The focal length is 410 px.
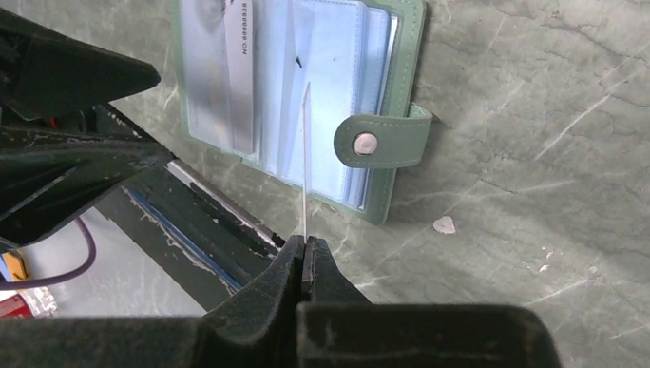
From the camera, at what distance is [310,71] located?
19.4 cm

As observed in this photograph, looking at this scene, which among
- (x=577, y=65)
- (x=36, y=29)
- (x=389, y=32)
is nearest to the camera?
(x=577, y=65)

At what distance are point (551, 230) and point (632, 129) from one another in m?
0.05

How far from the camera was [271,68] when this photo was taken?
0.21 meters

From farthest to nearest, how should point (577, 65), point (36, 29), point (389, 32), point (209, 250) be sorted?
point (209, 250) > point (36, 29) > point (389, 32) > point (577, 65)

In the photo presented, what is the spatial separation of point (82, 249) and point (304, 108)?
43.4cm

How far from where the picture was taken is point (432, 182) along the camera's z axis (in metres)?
0.18

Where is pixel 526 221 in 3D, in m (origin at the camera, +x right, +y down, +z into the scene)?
(0.081, 0.015, 0.164)

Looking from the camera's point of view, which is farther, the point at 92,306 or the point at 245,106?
the point at 92,306

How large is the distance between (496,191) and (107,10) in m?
0.29

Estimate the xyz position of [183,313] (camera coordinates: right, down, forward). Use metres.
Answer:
(-0.130, 0.119, 0.377)

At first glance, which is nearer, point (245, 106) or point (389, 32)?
point (389, 32)

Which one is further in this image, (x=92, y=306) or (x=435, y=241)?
(x=92, y=306)

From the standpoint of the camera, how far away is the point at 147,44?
0.28m

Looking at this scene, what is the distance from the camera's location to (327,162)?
206 mm

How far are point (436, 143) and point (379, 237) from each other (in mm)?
61

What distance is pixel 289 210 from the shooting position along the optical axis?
0.25 m

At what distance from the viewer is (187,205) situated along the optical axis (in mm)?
317

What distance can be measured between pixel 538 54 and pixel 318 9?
91 millimetres

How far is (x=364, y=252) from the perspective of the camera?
0.22 metres

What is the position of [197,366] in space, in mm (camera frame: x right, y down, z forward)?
(-11, 15, 34)

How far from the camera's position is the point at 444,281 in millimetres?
197

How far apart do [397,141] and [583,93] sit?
6.6 centimetres
